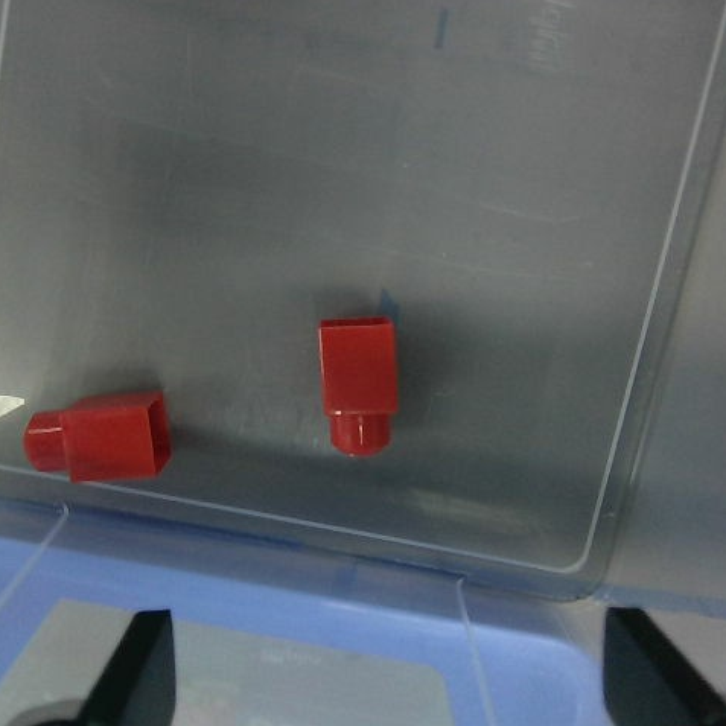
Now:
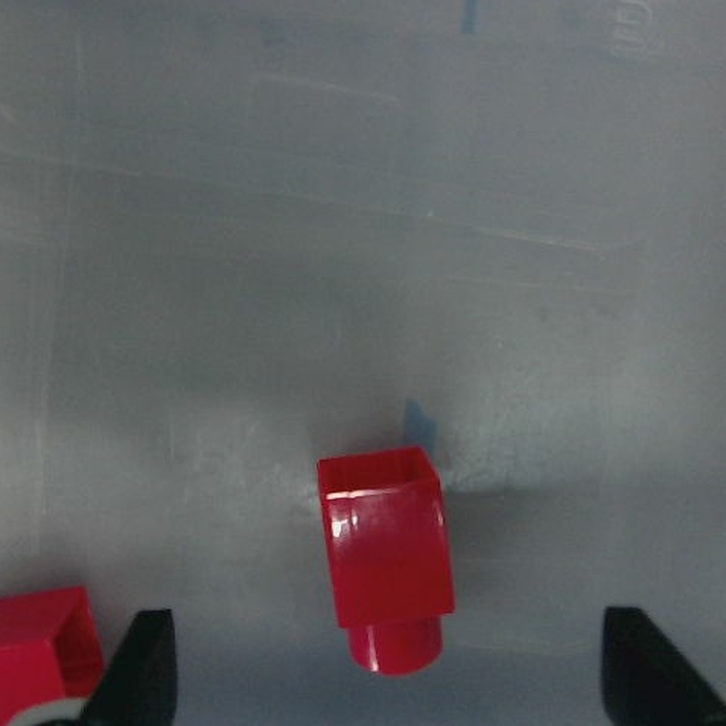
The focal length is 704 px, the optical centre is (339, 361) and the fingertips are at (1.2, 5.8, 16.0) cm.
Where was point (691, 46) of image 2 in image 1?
[584, 67]
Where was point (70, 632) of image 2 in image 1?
[156, 415]
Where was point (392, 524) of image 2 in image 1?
[361, 349]
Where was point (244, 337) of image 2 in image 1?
[278, 241]
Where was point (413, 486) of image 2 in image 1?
[375, 327]
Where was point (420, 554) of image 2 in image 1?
[377, 370]
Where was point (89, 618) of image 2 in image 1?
[164, 415]
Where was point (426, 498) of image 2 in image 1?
[383, 334]
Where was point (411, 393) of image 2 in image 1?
[384, 284]
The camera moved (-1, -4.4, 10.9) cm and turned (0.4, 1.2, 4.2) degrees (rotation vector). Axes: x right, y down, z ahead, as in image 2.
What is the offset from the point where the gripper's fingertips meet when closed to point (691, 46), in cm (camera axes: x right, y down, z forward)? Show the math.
Same point in image 1: (584, 67)
Lens distortion: small
Without the rotation = (584, 67) rotated by (-0.4, -1.2, -4.2) degrees = (545, 58)
Disparity in x = 545 - 691 = -146 px
Pixels from centre = 545 - 339 = 206 px
Depth = (focal length * move right - pixels from centre * move ahead) / disparity = (704 * (-1) - 206 * 10.9) / (-146) = (-704 - 2245.4) / (-146) = -2949.4 / (-146) = 20.2 cm
Right of the camera = (x - centre x) * depth / focal length = (691 - 339) * 20.2 / 704 = 10.1 cm
Down from the camera = (y - centre y) * depth / focal length = (46 - 361) * 20.2 / 704 = -9.0 cm
From the fingertips = (right, down, depth) - fingertips = (10.1, -9.0, 20.2) - (1.2, 5.8, 16.0) = (8.9, -14.8, 4.2) cm
Would closing now pinch that exact spot? no
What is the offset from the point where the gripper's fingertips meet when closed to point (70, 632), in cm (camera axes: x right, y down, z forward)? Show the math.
Same point in image 1: (156, 415)
Lens distortion: small
Without the rotation = (156, 415) rotated by (-0.4, -1.2, -4.2) degrees = (145, 434)
Disparity in y = 434 - 632 = -198 px
Pixels from centre = 434 - 361 = 73 px
Depth = (focal length * move down - pixels from centre * move ahead) / disparity = (704 * (-4.4) - 73 * 10.9) / (-198) = (-3097.6 - 795.7) / (-198) = -3893.3 / (-198) = 19.7 cm
Right of the camera = (x - centre x) * depth / focal length = (70 - 339) * 19.7 / 704 = -7.5 cm
Down from the camera = (y - centre y) * depth / focal length = (632 - 361) * 19.7 / 704 = 7.6 cm
From the fingertips = (right, down, depth) - fingertips = (-7.5, 7.6, 19.7) - (1.2, 5.8, 16.0) = (-8.7, 1.8, 3.7) cm
Would closing now pinch that exact spot? no
